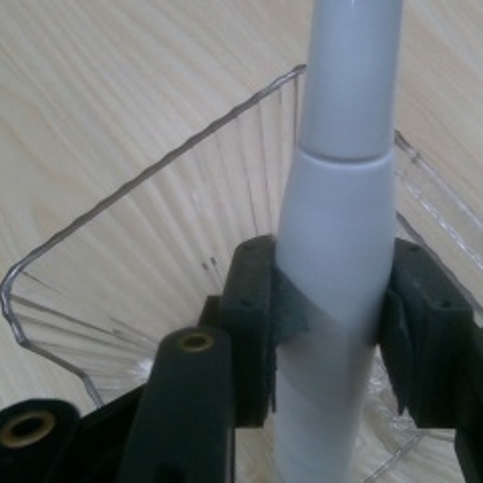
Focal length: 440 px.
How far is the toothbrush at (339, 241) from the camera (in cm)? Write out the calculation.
Real span ≈ 2.3 cm
Endpoints: (278, 239), (393, 243)
Span in the image = √((393 − 278)² + (243 − 239)²) = 115 px
Depth = focal length × real span ÷ span in the image = 440 × 2.3 ÷ 115 = 8.8 cm
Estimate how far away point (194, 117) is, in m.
0.23
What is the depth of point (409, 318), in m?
0.08
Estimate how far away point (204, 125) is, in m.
0.23
